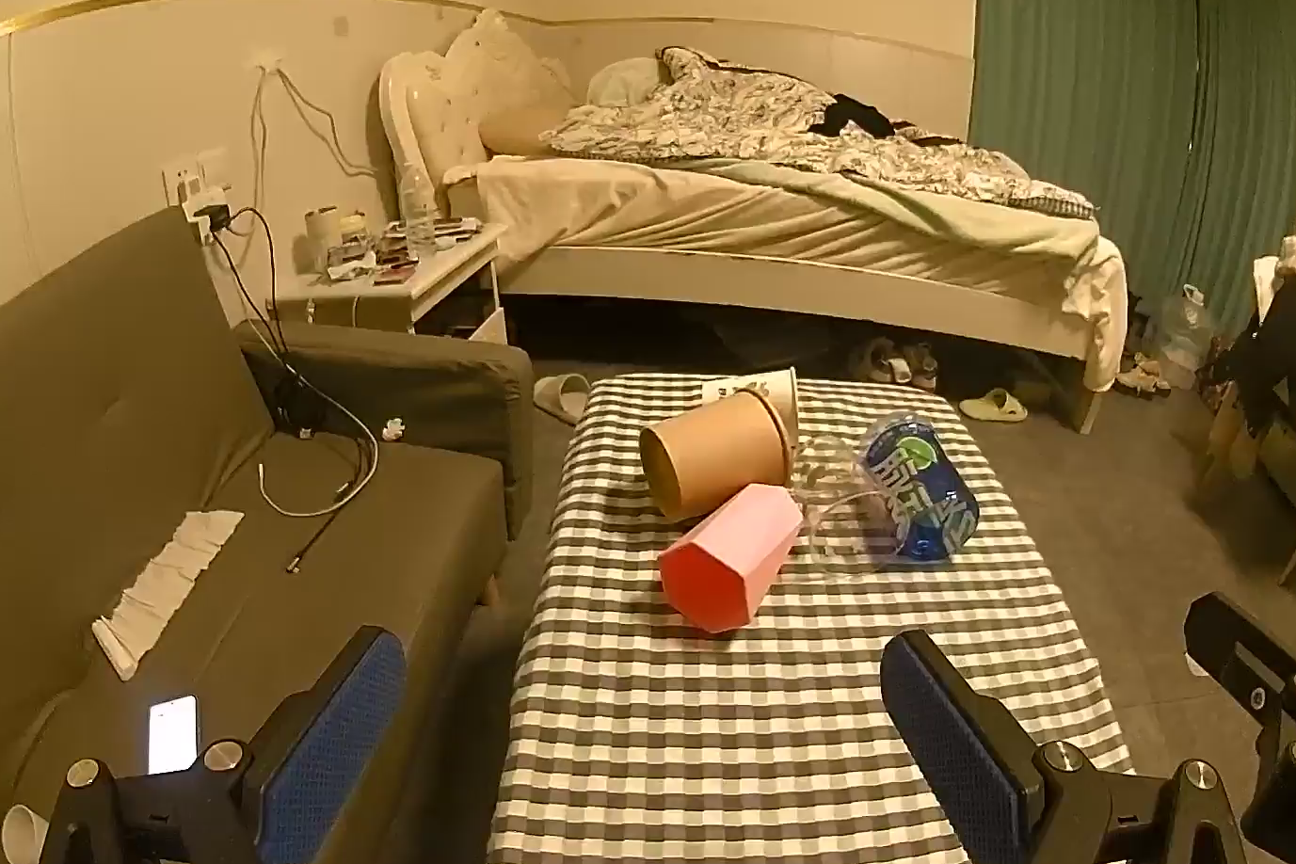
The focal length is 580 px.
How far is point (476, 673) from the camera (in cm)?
86.6
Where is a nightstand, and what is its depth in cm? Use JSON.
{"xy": [451, 270], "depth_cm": 110.5}
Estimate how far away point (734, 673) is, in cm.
33.3
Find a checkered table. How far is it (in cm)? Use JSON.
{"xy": [758, 766], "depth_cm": 28.3}
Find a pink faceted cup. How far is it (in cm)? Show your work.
Position in the image: (731, 556)
Edge pixels: (706, 518), (766, 594)
Apparent size = √((766 - 706)² + (594 - 518)²) = 97 px
Real size ≈ 5.9 cm
Distance from the camera = focal length × real size / apparent size = 580 × 5.9 / 97 = 35.3 cm
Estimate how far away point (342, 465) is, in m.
0.814
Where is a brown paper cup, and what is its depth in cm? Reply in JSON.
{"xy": [715, 457], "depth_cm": 39.9}
